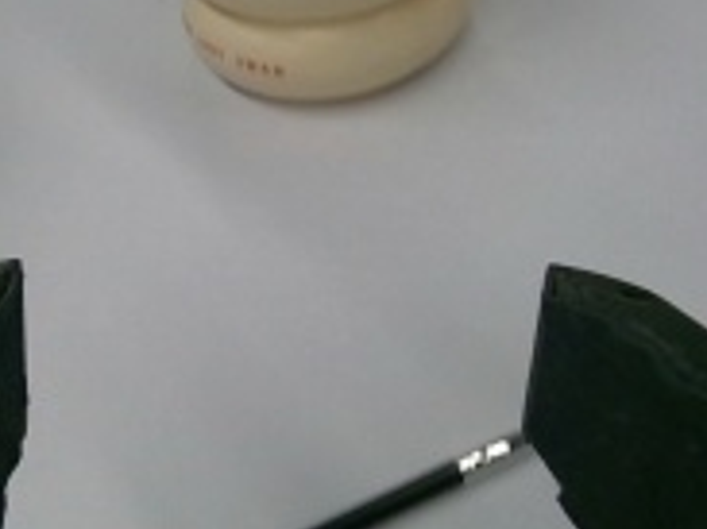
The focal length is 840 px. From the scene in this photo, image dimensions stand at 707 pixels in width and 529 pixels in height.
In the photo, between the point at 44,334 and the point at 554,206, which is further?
the point at 554,206

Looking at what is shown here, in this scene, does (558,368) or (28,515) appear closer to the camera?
(558,368)

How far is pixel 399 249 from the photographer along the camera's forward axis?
25.0cm

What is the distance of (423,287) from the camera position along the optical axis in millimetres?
240

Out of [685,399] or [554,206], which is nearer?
[685,399]

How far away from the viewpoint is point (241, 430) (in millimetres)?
214

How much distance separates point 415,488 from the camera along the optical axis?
0.200 m

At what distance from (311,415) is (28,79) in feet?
0.618

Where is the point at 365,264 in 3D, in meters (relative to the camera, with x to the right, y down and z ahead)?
(0.002, 0.000, 0.246)

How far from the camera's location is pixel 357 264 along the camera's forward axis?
246 millimetres

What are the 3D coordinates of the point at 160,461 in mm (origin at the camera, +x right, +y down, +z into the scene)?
(-49, 50, 209)

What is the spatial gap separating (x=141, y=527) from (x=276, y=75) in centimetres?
15.0

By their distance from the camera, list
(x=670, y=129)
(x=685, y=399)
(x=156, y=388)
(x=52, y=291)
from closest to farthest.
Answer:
(x=685, y=399) → (x=156, y=388) → (x=52, y=291) → (x=670, y=129)

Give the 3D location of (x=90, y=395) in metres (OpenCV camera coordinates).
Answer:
(-0.072, 0.036, 0.222)

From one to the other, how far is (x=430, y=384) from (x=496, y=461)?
0.025 metres

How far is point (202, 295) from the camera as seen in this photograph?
242 millimetres

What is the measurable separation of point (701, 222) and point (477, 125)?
0.232 feet

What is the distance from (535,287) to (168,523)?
11.5 centimetres

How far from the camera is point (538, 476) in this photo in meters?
0.204

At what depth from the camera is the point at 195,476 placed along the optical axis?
206 millimetres

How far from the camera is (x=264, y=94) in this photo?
28.8cm

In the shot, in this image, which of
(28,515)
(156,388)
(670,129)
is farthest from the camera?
(670,129)

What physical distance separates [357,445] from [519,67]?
151 millimetres
